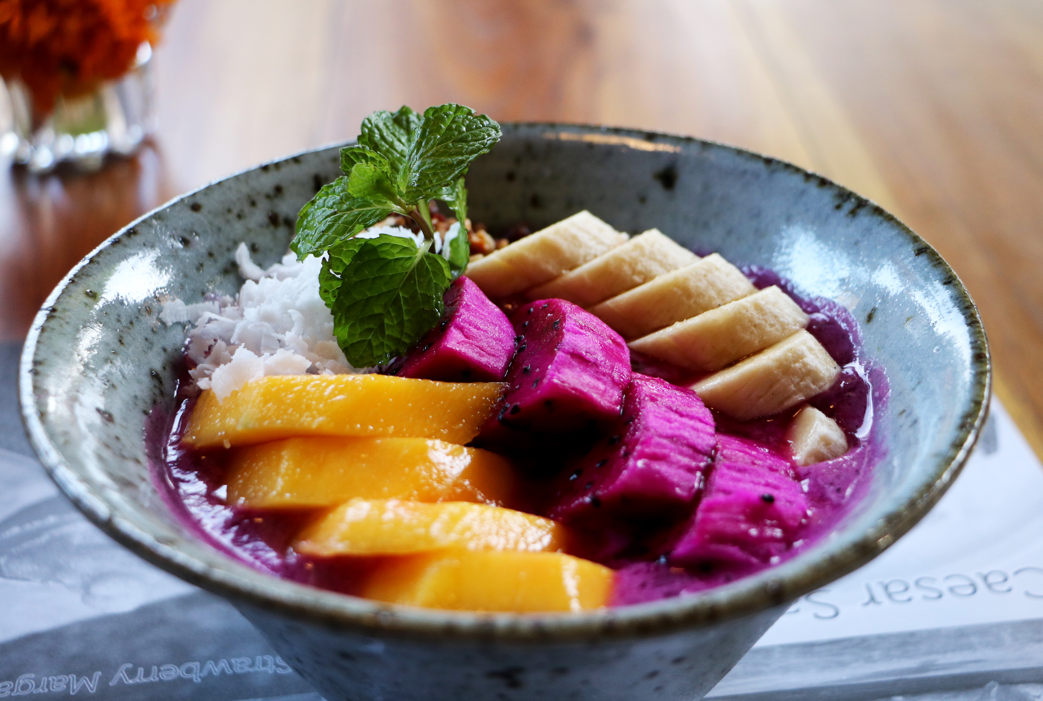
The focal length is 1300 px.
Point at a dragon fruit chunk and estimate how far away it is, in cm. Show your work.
Position in the image: (643, 456)
Endpoints: (569, 520), (701, 404)
Apparent size = √((701 - 569)² + (520 - 404)²) = 176 px
Physical size ≈ 3.2 cm
Distance = focal length · physical size / apparent size = 1300 · 3.2 / 176 = 23.6 cm
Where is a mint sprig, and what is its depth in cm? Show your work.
Position in the image: (392, 264)
Endpoints: (348, 360), (432, 107)
Apparent size = √((432 - 348)² + (360 - 107)²) = 267 px
Physical size ≈ 5.7 cm
Distance = focal length · physical size / apparent size = 1300 · 5.7 / 267 = 27.8 cm
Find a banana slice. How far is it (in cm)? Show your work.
Position in the image: (727, 332)
Endpoints: (633, 348), (802, 311)
Apparent size = √((802 - 633)² + (348 - 311)²) = 173 px
Physical size ≈ 3.8 cm
Distance = focal length · physical size / apparent size = 1300 · 3.8 / 173 = 28.6 cm
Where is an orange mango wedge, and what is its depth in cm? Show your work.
Position in the image: (340, 409)
Endpoints: (190, 418), (496, 400)
Apparent size = √((496 - 190)² + (418 - 400)²) = 307 px
Physical size ≈ 5.9 cm
Distance = focal length · physical size / apparent size = 1300 · 5.9 / 307 = 25.0 cm
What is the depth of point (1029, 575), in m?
0.286
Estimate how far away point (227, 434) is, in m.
0.252
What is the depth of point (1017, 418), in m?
0.335
